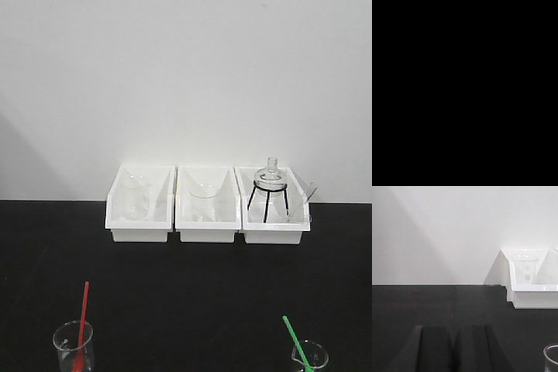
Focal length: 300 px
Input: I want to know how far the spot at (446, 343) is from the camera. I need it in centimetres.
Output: Approximately 10.4 centimeters.
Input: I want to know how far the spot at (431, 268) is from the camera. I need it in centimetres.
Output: Approximately 92.9 centimeters.
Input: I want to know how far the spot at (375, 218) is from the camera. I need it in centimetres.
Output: Approximately 88.4 centimeters.
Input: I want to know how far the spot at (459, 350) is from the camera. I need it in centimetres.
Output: Approximately 9.7 centimeters.
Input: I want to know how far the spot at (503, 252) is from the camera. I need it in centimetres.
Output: Approximately 86.6 centimeters.
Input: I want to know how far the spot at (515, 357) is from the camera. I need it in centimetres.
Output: Approximately 52.9 centimeters.
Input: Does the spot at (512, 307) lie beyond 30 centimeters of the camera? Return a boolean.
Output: True
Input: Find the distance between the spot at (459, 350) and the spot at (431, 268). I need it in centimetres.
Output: Approximately 84.0 centimeters.
